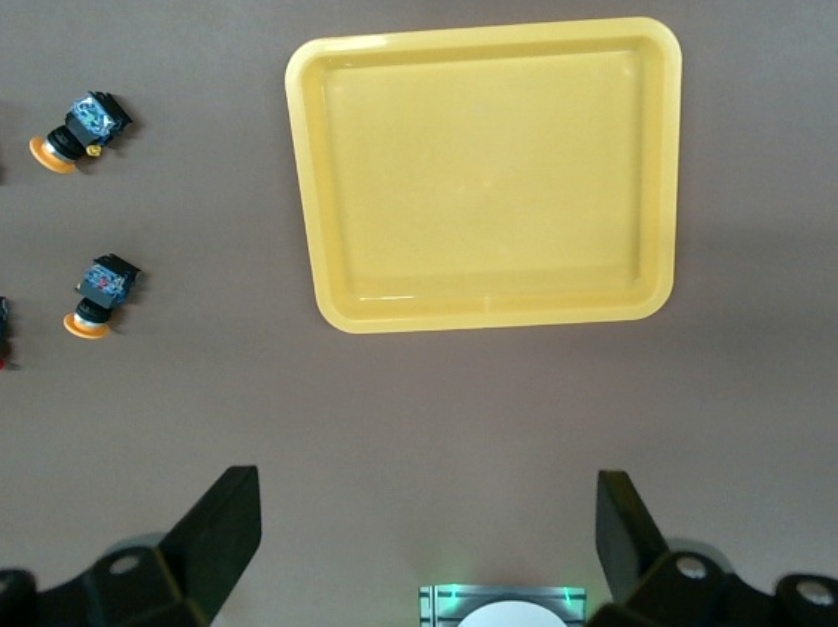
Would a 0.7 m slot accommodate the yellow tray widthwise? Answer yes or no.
Yes
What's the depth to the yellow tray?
0.535 m
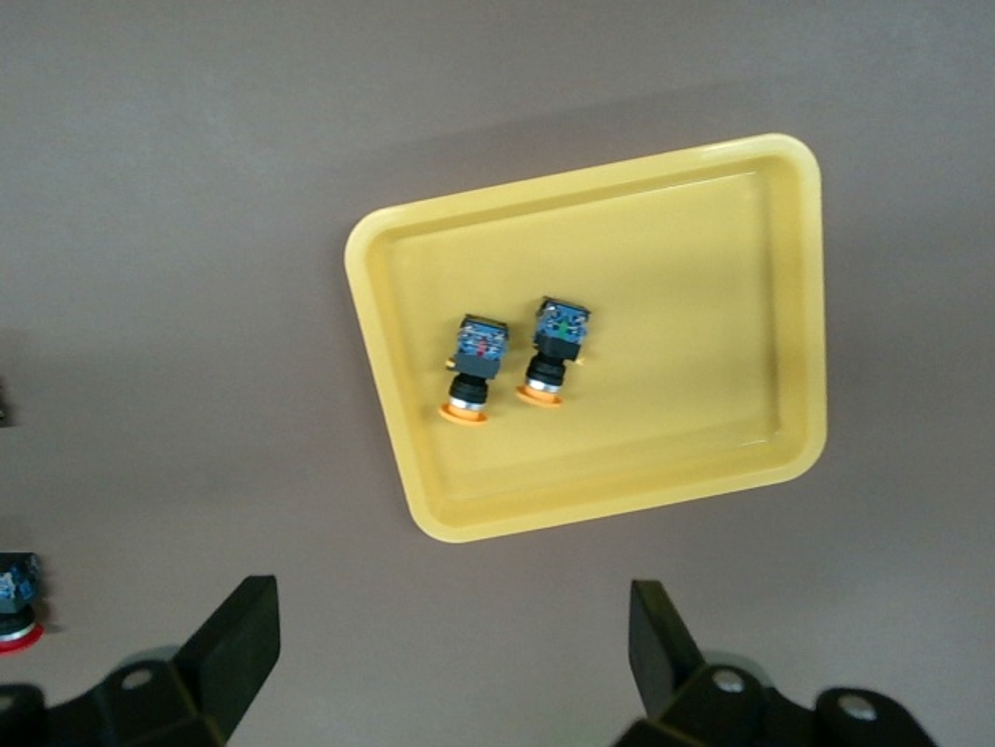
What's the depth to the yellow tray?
0.458 m
